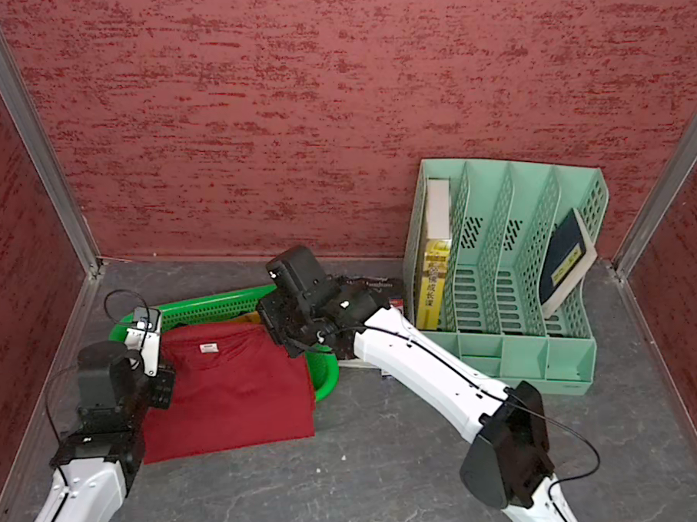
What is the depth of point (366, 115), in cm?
99.3
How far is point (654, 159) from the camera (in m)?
1.072
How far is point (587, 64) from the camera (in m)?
0.924
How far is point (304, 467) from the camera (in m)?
0.932
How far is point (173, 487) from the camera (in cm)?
90.7
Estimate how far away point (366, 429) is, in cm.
97.8
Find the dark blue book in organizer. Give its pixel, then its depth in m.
(569, 252), 1.048 m
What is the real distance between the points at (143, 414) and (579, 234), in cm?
81.1
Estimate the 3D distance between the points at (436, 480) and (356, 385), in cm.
22.1
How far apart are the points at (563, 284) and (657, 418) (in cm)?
28.9
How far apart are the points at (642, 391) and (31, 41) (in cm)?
122.2
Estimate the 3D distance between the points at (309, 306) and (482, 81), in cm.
53.6
